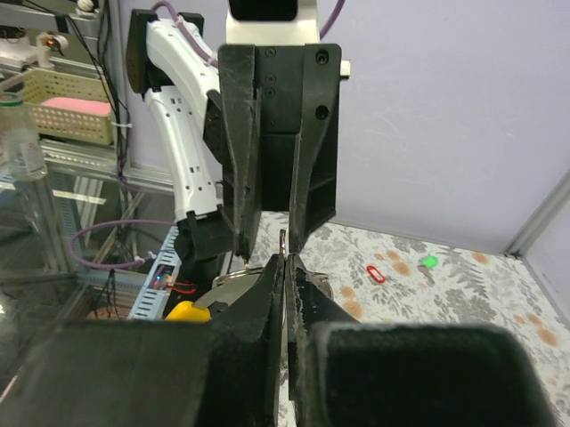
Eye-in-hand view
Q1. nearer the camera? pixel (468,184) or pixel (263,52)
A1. pixel (263,52)

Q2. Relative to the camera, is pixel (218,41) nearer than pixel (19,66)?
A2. yes

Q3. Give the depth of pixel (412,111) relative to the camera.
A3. 723 millimetres

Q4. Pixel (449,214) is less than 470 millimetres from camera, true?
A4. no

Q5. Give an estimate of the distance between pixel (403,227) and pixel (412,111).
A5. 312 millimetres

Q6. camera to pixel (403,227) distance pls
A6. 909 millimetres

